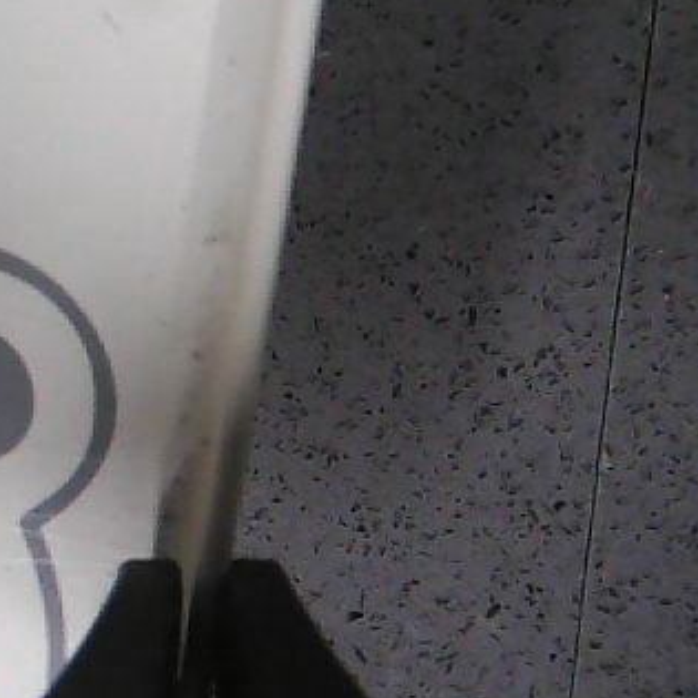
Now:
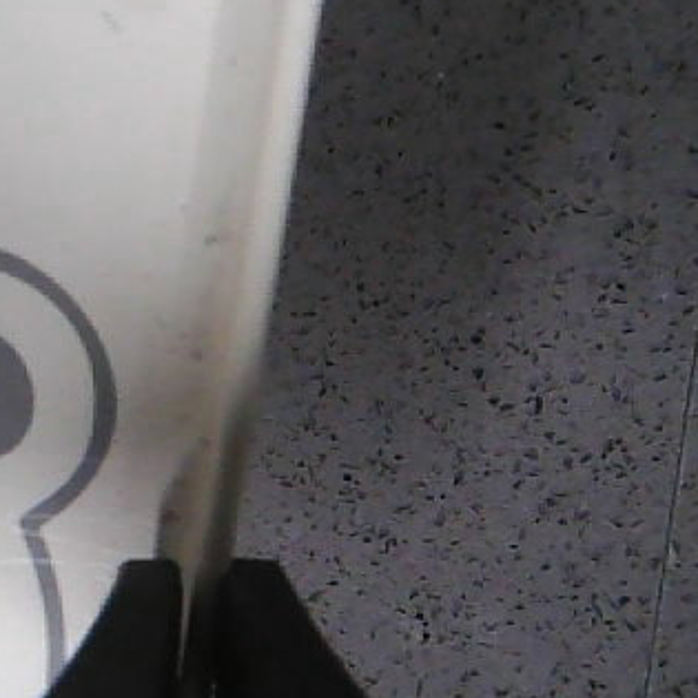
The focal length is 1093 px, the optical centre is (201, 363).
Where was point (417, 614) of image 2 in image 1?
[359, 529]
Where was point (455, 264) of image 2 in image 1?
[387, 183]
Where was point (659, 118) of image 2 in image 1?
[582, 32]
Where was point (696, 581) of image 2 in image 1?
[629, 484]
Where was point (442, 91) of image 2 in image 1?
[370, 13]
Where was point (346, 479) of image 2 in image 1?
[287, 399]
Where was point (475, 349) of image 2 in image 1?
[409, 265]
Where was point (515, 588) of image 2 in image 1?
[453, 498]
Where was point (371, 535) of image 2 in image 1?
[312, 452]
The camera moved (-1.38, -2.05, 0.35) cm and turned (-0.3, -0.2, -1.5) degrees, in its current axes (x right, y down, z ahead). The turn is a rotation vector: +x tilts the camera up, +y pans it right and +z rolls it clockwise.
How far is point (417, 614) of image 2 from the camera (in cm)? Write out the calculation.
In image 1: (359, 529)
Lens distortion: small
Without the rotation = (359, 529) rotated by (0.3, 0.2, 1.5) degrees = (358, 527)
Parallax in y = 527 - 614 = -87 px
Pixels from centre = 527 - 363 = 164 px
Depth = (focal length · move down - pixels from centre · move ahead) / parallax = (1093 · (-2.05) - 164 · 0.35) / (-87) = (-2240.65 - 57.4) / (-87) = -2298.05 / (-87) = 26.4 cm
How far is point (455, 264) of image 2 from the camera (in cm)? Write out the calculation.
In image 1: (387, 183)
Lens distortion: small
Without the rotation = (387, 183) rotated by (0.3, 0.2, 1.5) degrees = (396, 182)
Parallax in y = 182 - 264 = -82 px
Pixels from centre = 182 - 363 = -181 px
Depth = (focal length · move down - pixels from centre · move ahead) / parallax = (1093 · (-2.05) - (-181) · 0.35) / (-82) = (-2240.65 - (-63.35)) / (-82) = -2177.3 / (-82) = 26.6 cm
